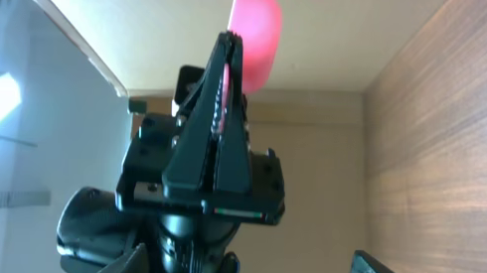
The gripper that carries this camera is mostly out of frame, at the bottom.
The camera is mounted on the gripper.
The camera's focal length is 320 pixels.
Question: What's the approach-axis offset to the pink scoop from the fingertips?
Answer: approx. 14.8 cm

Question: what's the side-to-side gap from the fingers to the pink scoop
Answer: right by 0.3 cm

